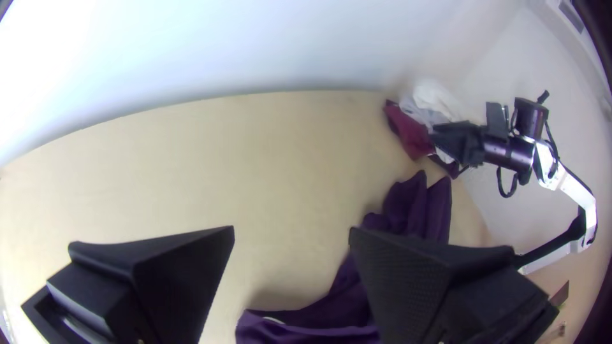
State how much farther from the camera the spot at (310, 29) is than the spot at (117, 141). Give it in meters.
0.199 m.
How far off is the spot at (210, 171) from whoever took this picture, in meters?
0.317 m.
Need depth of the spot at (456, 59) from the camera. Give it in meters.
0.924 m.
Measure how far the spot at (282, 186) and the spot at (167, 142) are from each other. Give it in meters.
0.202 m.
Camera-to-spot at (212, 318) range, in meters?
0.211 m.
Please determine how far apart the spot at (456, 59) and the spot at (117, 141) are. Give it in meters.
1.603 m.
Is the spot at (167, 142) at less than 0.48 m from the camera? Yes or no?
Yes.
